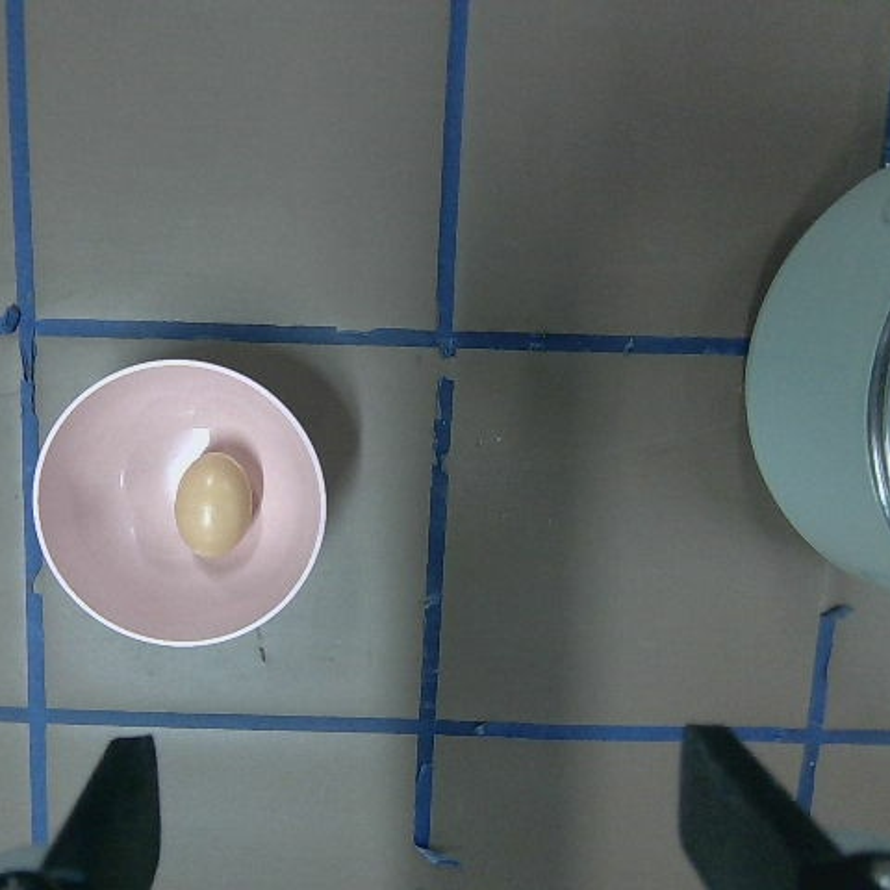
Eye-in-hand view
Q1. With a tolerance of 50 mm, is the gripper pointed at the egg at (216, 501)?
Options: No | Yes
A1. No

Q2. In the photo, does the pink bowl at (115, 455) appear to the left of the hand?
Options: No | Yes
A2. Yes

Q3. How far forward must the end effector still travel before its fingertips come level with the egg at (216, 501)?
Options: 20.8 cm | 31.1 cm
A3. 31.1 cm

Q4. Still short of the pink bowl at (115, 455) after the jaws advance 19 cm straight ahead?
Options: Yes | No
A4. Yes

